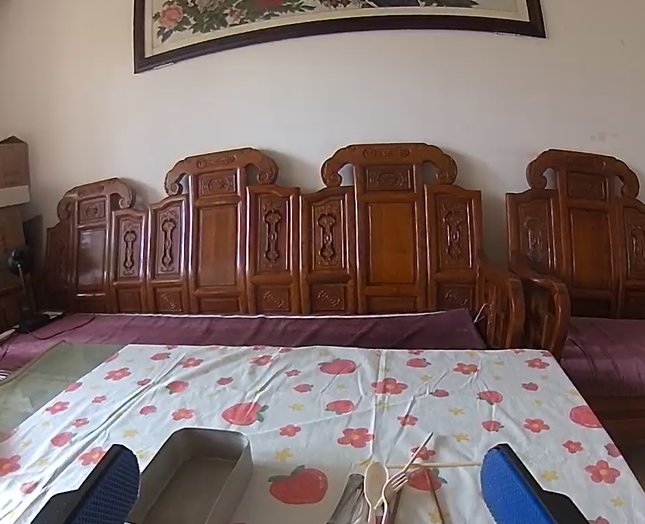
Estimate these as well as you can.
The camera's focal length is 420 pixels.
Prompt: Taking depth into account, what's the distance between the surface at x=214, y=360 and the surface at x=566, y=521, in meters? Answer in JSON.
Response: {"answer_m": 0.94}

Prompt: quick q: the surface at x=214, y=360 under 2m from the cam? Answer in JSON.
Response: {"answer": true}

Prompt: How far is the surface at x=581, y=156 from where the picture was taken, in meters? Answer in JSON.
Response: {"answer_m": 1.43}

